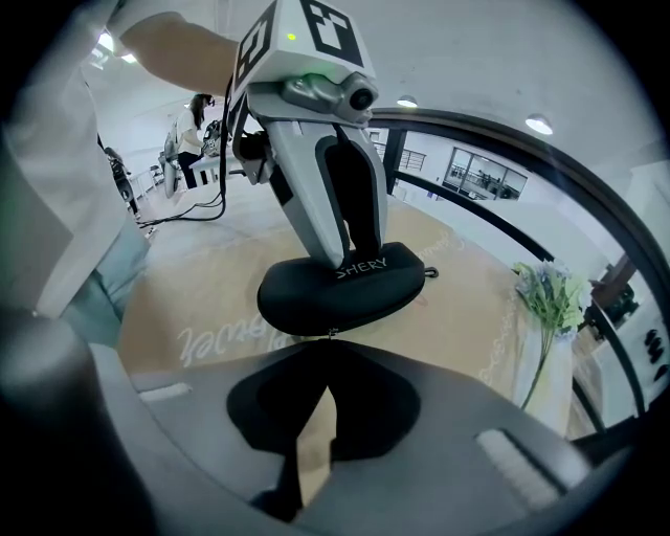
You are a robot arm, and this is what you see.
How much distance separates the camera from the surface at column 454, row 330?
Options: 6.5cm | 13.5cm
13.5cm
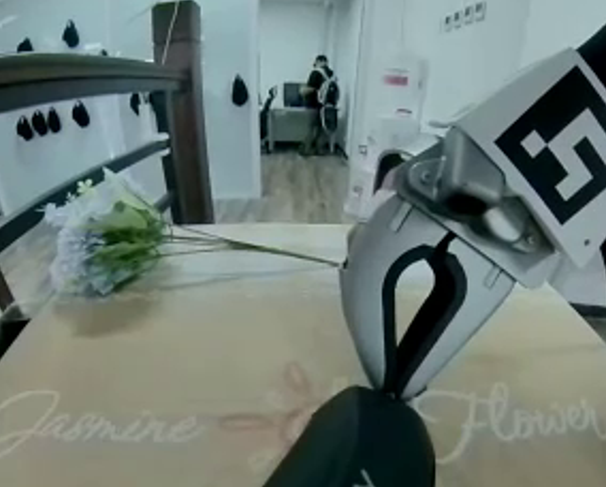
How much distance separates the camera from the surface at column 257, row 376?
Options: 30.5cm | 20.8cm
20.8cm
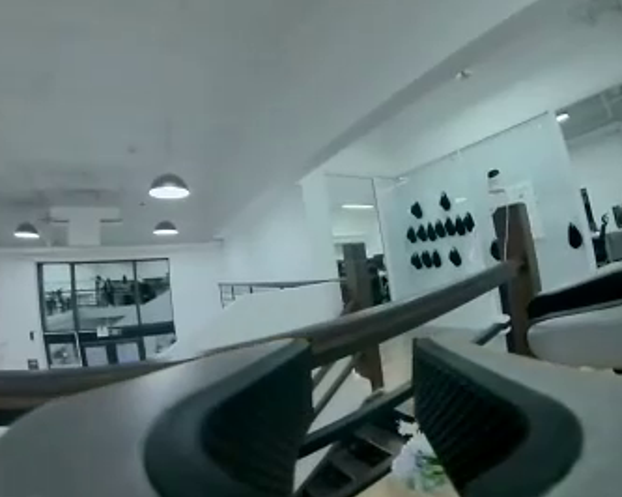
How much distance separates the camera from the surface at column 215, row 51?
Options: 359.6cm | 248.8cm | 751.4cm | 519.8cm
248.8cm
